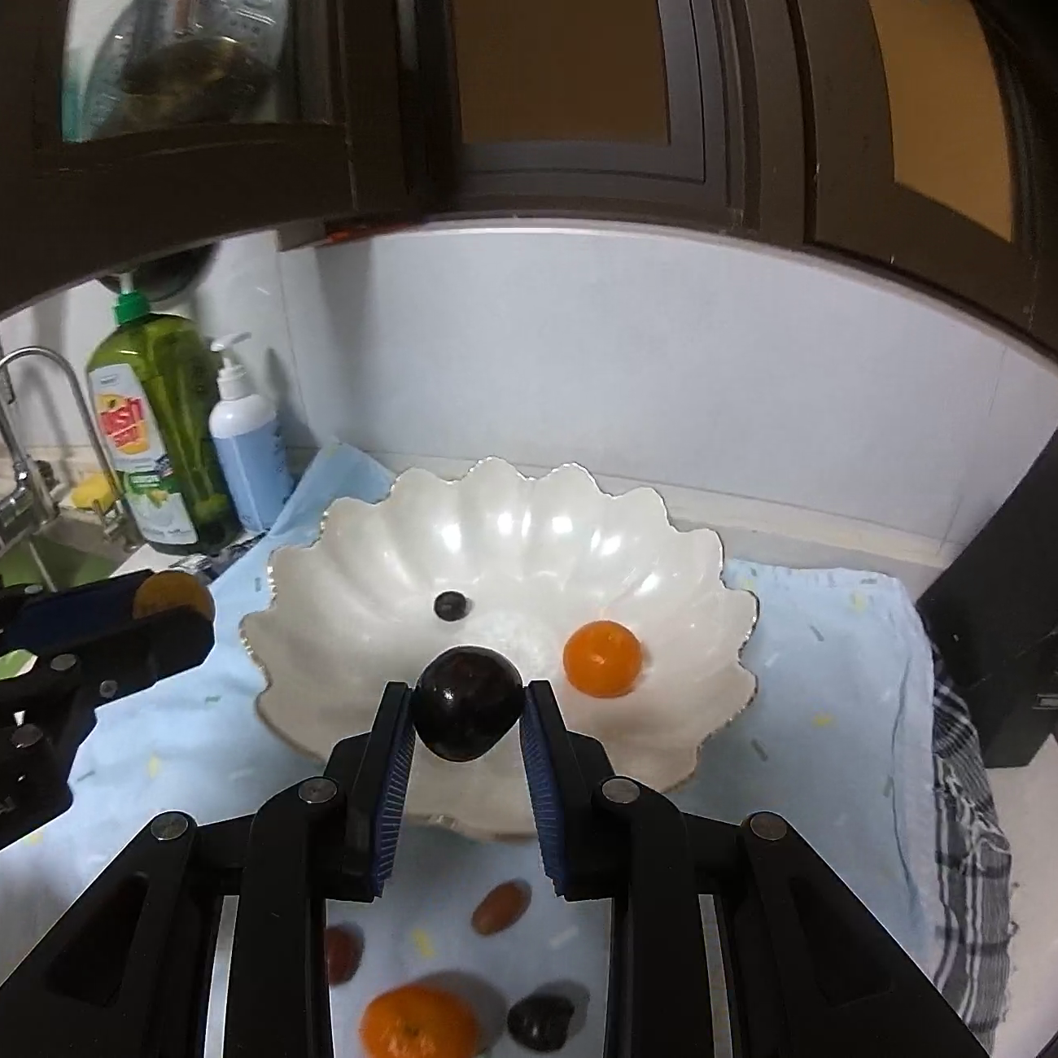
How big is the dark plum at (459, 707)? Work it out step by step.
Real span ≈ 2.9 cm
Opposite edges: (423, 743), (507, 660)
Span in the image = √((507 - 423)² + (743 - 660)²) = 118 px
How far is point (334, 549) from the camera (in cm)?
33.7
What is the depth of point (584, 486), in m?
0.365
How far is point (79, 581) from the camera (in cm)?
52.1
